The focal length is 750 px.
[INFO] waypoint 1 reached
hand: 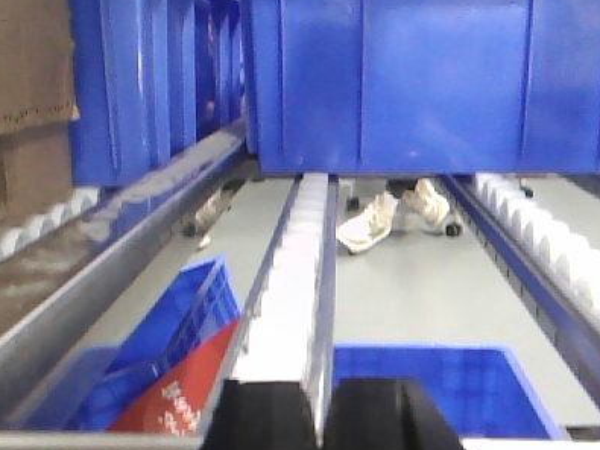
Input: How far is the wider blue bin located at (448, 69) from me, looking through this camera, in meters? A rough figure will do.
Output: 0.62 m
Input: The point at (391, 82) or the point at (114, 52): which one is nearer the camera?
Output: the point at (114, 52)
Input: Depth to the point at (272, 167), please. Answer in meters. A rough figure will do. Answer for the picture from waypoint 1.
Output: 0.67 m
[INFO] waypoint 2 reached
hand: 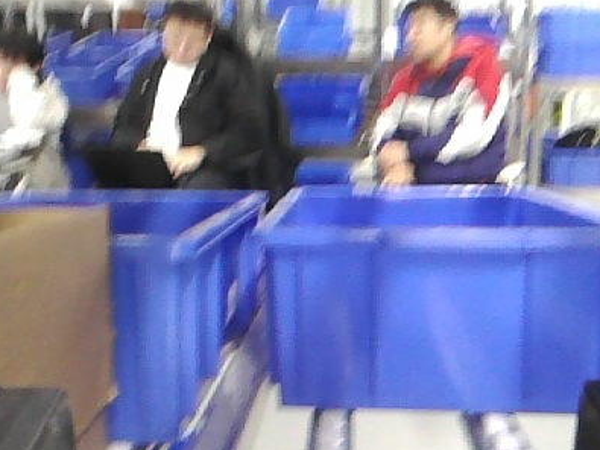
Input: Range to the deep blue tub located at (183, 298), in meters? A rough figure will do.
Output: 0.62 m
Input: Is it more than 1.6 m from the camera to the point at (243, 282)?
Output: no
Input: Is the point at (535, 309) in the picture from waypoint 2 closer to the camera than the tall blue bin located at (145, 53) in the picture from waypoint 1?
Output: no
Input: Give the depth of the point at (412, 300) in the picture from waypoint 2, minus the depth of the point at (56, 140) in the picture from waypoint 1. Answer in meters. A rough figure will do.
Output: 0.16 m
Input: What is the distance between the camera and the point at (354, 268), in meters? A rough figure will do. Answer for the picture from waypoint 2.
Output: 0.68 m
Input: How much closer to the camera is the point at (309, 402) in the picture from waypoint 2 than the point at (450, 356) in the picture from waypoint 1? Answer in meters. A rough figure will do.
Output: 0.27 m
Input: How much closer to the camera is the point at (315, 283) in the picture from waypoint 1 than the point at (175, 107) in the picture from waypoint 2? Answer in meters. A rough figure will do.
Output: 2.42 m
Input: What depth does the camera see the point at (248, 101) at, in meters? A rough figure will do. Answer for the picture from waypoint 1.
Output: 0.66 m
